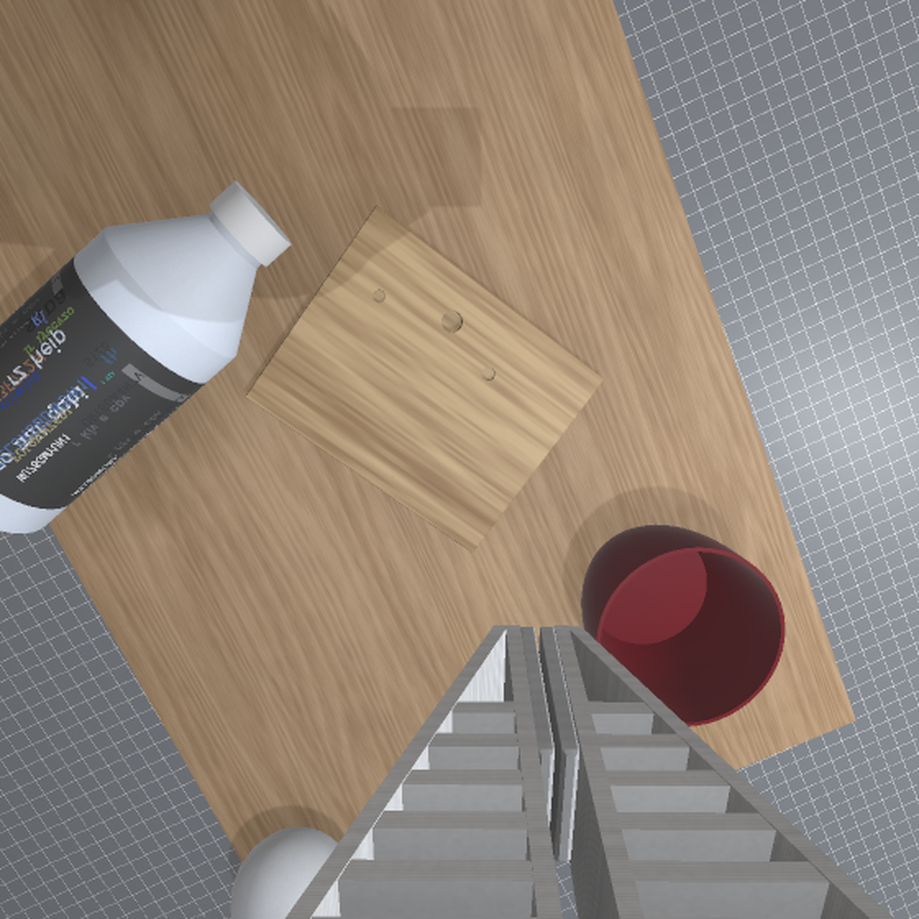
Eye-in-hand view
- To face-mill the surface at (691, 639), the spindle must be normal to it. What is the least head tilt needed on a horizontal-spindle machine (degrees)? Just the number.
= 17
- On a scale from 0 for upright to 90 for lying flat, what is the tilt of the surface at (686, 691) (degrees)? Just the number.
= 4
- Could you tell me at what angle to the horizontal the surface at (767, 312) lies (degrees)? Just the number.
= 0
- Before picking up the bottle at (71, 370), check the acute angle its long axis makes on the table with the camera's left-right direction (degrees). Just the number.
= 40
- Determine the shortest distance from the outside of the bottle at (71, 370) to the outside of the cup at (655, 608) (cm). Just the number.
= 18
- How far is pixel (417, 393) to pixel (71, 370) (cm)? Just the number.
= 13
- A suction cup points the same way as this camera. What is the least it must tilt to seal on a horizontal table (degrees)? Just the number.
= 12
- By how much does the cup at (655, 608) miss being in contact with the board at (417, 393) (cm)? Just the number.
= 5
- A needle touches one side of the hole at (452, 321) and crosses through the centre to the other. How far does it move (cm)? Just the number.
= 1
